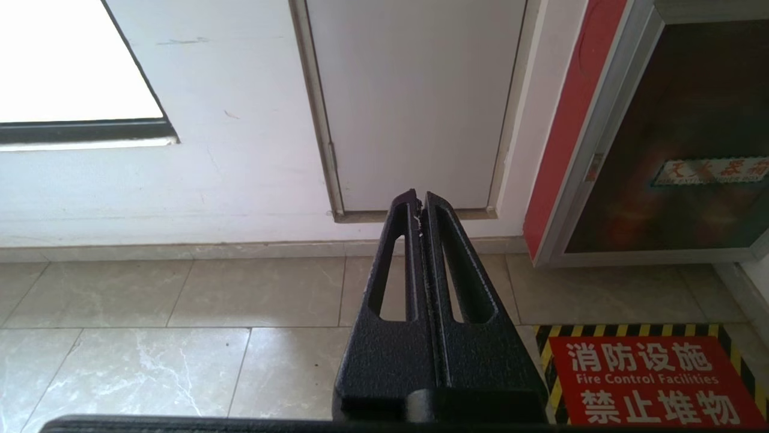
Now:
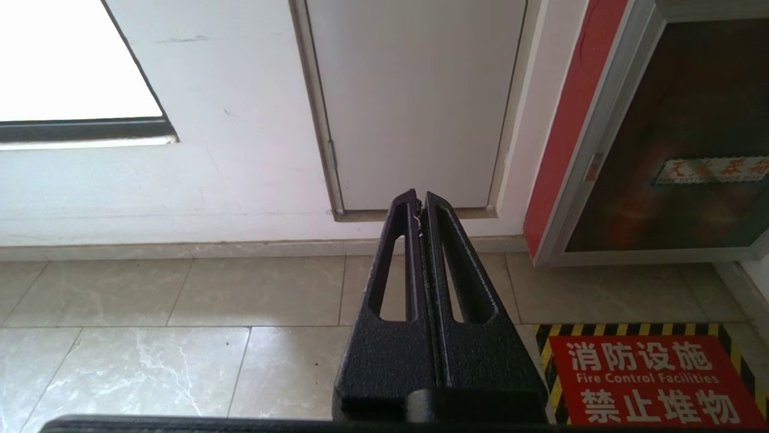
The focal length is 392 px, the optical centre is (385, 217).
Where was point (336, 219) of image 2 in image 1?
[336, 220]
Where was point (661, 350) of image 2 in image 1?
[661, 351]
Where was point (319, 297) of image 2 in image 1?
[320, 298]
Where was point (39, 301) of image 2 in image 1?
[39, 302]
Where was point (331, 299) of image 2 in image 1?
[331, 300]
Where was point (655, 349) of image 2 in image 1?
[655, 349]
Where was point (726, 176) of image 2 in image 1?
[725, 177]
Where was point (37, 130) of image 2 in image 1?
[38, 131]
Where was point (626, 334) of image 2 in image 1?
[626, 335]
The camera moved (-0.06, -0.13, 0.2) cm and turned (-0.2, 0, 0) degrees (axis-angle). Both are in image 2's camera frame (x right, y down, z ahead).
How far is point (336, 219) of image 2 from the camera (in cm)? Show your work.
Match in image 1: (336, 220)
Lens distortion: small
With the camera's turn undone = (336, 220) rotated by (0.2, 0, 0) degrees = (336, 219)
Parallax in x = 336 − 336 = 0 px, too small to triangulate
Estimated depth ≈ 136.7 cm
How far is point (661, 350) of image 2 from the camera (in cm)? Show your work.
Match in image 1: (661, 351)
Lens distortion: small
With the camera's turn undone = (661, 351) rotated by (0.2, 0, 0) degrees = (661, 349)
Parallax in y = 349 − 350 = -1 px, too small to triangulate
Estimated depth ≈ 117.8 cm
